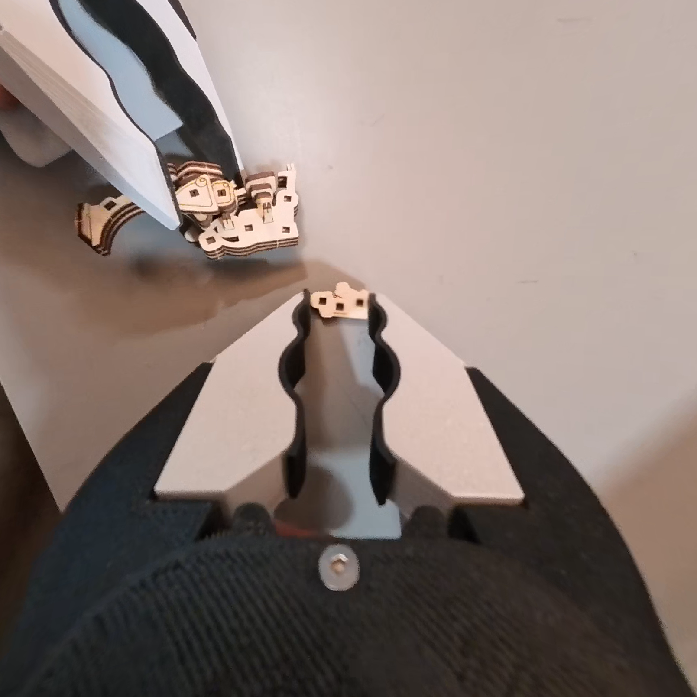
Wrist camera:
The real-world distance between pixel (x=30, y=134) and pixel (x=108, y=408) is approximately 0.11m.
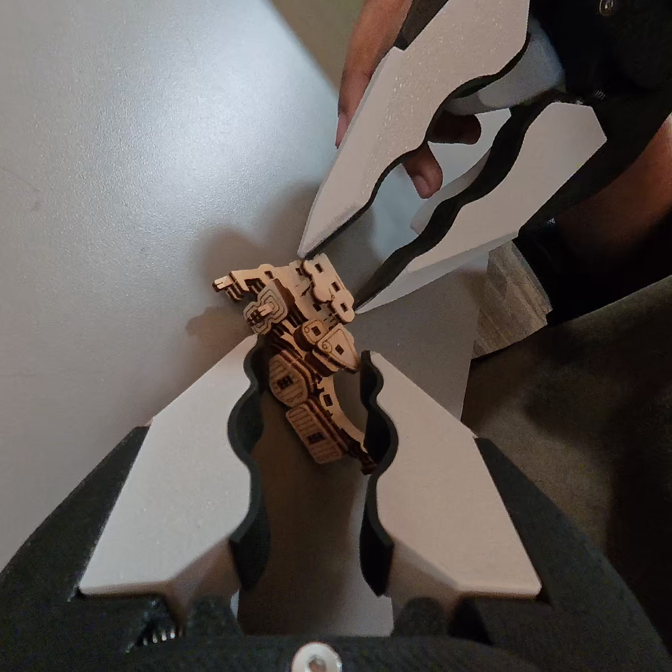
The real-world distance between pixel (x=438, y=591) and pixel (x=1, y=586) is approximately 0.07m.
